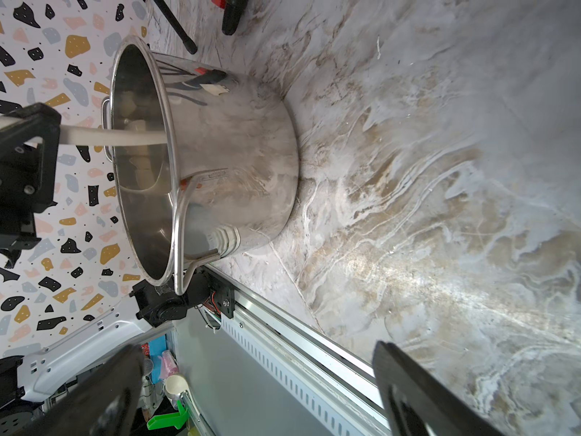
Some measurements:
Q: Which way should the end effector shift to line up with the cream-white plastic ladle at pixel (75,135), left or right?
A: left
Q: Break down the path from the hand to the large shiny steel pot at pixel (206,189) into its three gripper-frame parts. Report lengths in cm.
A: left by 5.1 centimetres, up by 1.0 centimetres, forward by 14.3 centimetres
Q: Along the line the hand is pointing, how far ahead of the fingertips does the cream-white plastic ladle at pixel (75,135) lie in cm?
A: 14.6 centimetres
